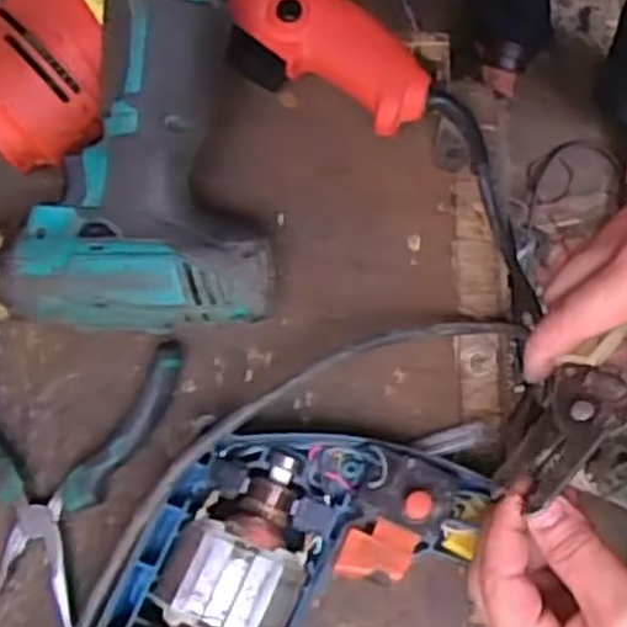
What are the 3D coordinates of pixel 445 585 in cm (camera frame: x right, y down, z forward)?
(6.5, 13.5, 44.7)

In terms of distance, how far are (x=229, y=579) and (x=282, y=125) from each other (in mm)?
242

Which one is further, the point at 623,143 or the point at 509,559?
the point at 623,143

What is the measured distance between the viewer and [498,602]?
1.179 feet

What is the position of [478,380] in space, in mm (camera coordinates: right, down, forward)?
(86, 35, 472)

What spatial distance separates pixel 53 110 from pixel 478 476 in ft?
0.882

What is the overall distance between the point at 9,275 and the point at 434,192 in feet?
0.712

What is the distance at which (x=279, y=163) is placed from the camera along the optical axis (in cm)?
50.1

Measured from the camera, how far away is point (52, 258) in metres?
0.448

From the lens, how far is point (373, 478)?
0.418 meters

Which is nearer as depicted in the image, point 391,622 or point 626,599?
point 626,599

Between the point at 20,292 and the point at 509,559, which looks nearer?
the point at 509,559

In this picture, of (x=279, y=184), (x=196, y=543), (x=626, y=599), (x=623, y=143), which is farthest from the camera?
(x=623, y=143)

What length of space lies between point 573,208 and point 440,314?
2.888 feet

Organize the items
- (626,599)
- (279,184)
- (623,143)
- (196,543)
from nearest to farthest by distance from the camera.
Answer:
1. (626,599)
2. (196,543)
3. (279,184)
4. (623,143)

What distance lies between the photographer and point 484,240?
1.614 feet

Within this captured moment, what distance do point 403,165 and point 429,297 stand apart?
7.5cm

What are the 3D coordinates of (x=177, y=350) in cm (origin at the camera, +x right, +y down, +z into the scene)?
(-6.8, 1.9, 47.5)

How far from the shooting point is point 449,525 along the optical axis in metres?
0.423

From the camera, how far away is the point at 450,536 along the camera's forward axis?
1.396 ft

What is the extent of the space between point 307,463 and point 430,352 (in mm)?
90

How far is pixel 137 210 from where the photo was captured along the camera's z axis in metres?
0.444

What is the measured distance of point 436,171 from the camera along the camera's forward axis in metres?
0.492
